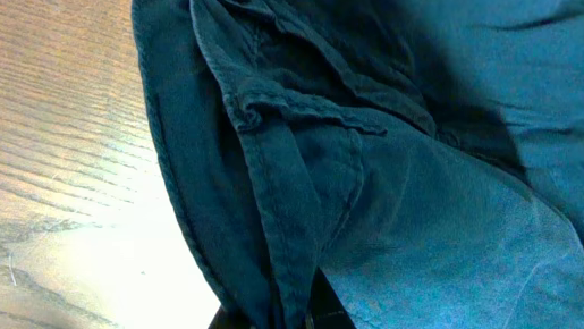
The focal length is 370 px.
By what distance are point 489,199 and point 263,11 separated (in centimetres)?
19.0

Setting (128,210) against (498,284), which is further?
(498,284)

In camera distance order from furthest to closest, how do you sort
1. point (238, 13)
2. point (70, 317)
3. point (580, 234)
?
point (580, 234), point (70, 317), point (238, 13)

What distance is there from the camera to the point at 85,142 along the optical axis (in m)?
0.22

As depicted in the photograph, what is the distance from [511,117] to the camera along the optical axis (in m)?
0.27

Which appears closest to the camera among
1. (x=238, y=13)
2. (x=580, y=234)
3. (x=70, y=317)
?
(x=238, y=13)

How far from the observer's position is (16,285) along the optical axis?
0.766ft

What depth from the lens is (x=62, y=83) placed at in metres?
0.21

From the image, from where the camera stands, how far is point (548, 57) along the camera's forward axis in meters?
0.26

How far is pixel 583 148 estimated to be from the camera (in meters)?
0.28

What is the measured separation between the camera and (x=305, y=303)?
0.07m

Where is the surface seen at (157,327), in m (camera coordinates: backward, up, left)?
(-0.254, -0.112, 0.093)

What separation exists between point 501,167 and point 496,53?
0.08 meters

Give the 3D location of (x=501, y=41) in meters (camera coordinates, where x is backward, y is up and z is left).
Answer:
(-0.252, 0.084, -0.144)

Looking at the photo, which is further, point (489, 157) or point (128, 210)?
point (489, 157)

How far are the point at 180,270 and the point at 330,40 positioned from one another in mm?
183

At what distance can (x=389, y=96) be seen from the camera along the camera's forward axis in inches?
9.82

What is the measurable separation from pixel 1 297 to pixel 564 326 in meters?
0.40

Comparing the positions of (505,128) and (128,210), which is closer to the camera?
(128,210)

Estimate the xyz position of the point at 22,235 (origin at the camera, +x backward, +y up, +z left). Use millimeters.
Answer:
(-228, -45, 171)

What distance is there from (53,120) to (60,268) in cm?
9.6

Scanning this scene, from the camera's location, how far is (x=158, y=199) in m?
0.24

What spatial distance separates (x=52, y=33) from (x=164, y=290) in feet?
0.58
